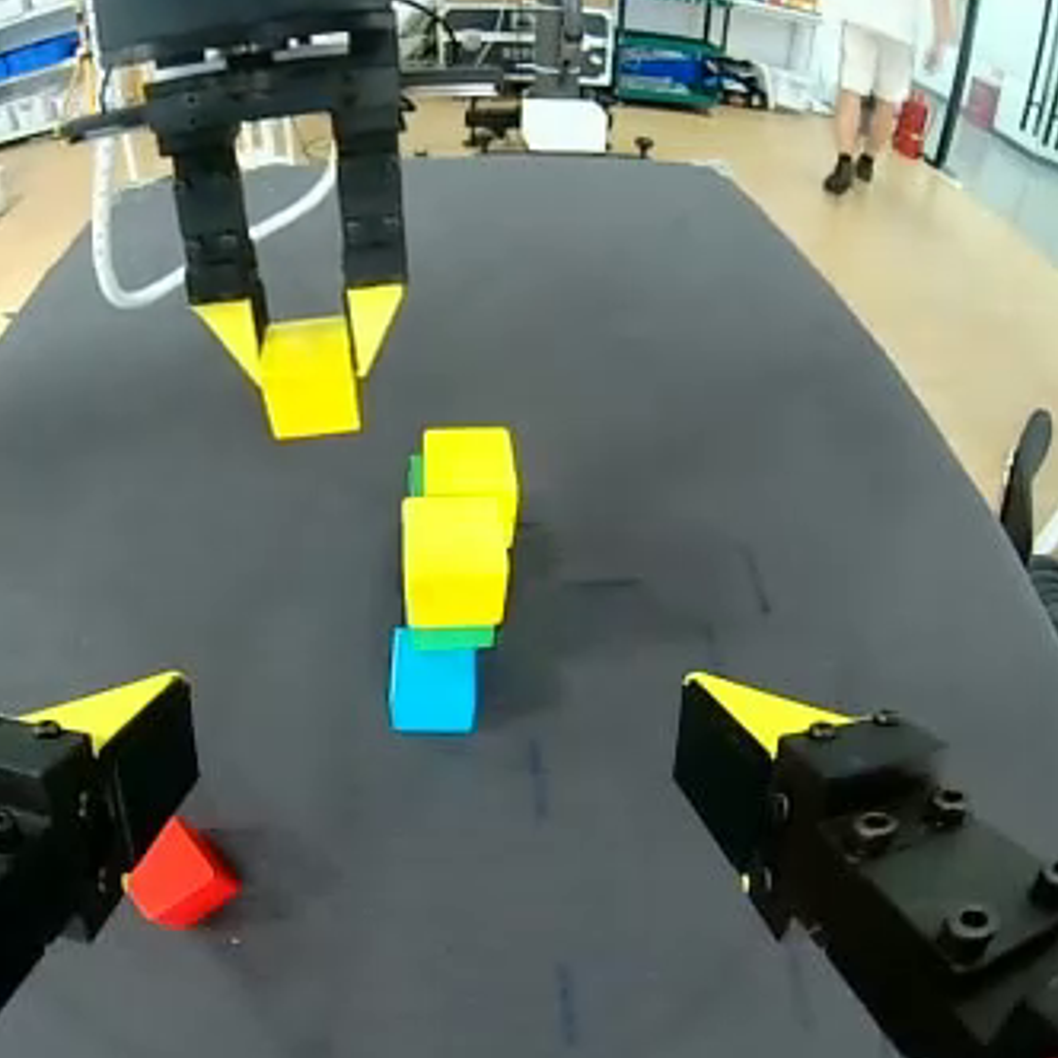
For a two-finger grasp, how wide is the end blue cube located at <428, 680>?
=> It measures about 0.030 m.
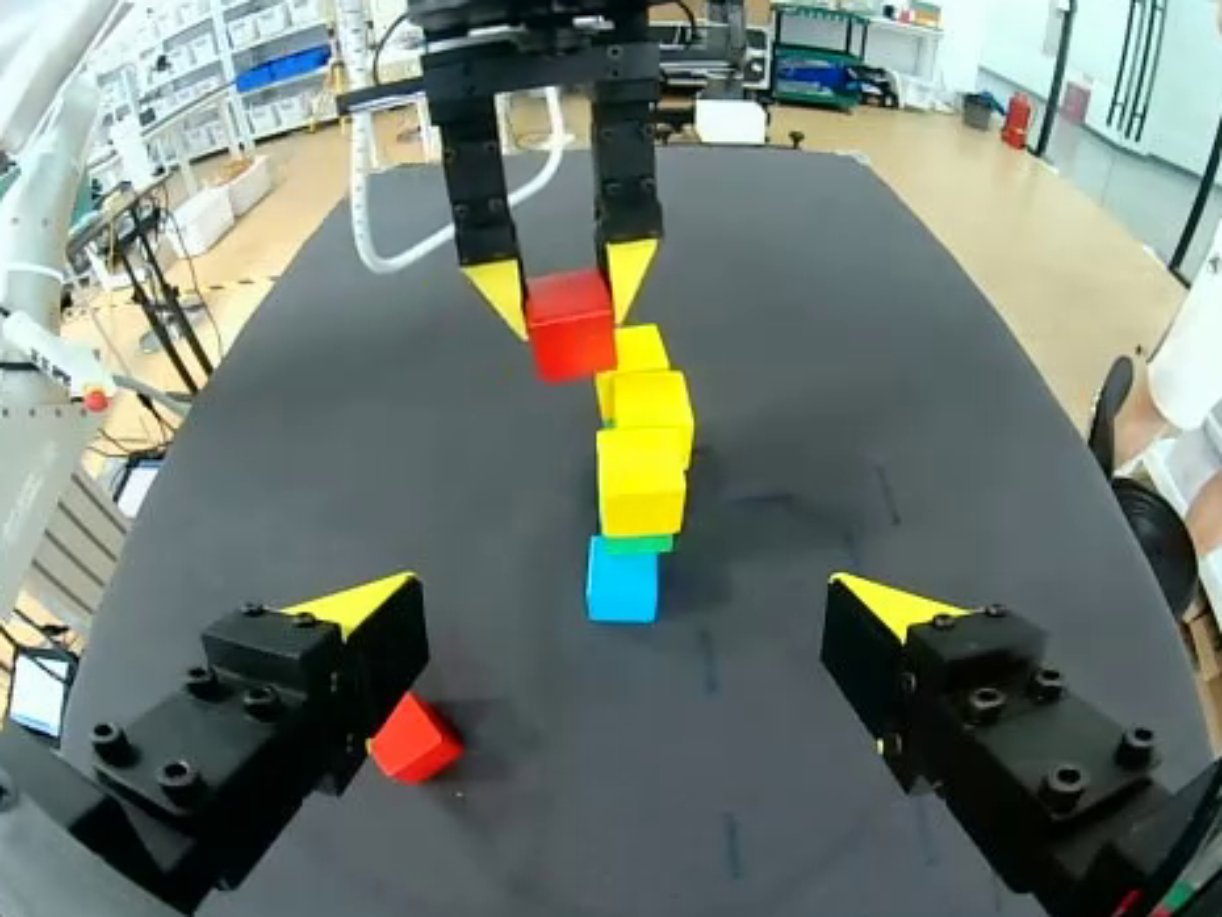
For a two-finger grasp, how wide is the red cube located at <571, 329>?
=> It measures about 0.029 m.
